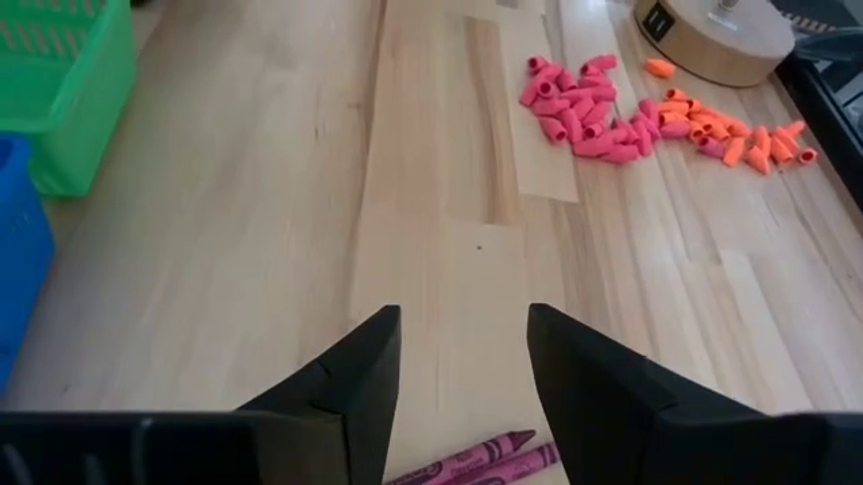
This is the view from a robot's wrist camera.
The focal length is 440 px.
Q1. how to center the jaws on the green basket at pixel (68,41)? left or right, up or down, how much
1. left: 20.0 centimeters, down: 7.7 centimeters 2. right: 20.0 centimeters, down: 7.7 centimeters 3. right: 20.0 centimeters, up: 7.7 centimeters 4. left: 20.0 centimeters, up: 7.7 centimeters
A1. 4. left: 20.0 centimeters, up: 7.7 centimeters

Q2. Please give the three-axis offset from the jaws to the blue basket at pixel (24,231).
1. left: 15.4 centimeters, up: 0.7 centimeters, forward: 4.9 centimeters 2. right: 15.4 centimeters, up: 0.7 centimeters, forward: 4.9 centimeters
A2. 1. left: 15.4 centimeters, up: 0.7 centimeters, forward: 4.9 centimeters

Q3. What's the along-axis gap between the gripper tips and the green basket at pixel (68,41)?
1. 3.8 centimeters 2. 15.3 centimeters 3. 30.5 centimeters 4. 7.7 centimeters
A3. 2. 15.3 centimeters

